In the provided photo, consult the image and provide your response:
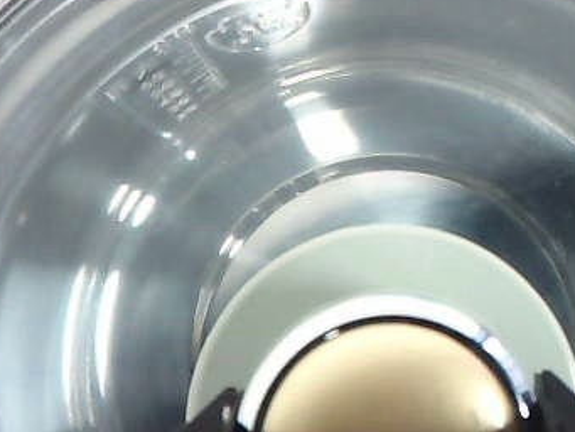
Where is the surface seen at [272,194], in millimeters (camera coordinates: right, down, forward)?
(-5, -7, 273)

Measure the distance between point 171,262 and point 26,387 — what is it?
0.062 m

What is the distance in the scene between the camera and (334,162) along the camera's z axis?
27.8cm

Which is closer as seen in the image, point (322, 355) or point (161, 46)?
point (322, 355)

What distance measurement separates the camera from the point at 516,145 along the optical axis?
0.252 meters

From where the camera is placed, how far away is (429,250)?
136 millimetres

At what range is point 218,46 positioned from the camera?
20.8 centimetres

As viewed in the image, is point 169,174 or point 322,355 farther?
point 169,174

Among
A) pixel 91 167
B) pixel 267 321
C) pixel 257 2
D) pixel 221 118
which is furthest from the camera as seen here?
pixel 221 118

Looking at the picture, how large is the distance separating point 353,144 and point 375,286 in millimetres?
149

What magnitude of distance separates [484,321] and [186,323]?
160mm

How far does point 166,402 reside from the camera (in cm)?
26.8

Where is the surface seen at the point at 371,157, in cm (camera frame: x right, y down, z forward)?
(3.0, -2.1, 27.7)

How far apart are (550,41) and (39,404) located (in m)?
0.170

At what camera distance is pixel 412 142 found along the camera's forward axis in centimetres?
27.0

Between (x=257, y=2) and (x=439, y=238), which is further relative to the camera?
(x=257, y=2)

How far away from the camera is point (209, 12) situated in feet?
0.633

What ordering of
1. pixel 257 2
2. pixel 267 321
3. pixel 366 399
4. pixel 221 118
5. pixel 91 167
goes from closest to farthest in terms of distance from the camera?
pixel 366 399 → pixel 267 321 → pixel 257 2 → pixel 91 167 → pixel 221 118

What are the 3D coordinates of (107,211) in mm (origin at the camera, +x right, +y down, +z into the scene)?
(-51, -1, 233)

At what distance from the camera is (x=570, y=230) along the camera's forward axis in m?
0.257

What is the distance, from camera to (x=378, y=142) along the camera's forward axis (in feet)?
0.892

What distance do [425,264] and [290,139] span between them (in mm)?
140

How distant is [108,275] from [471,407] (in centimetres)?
16.1
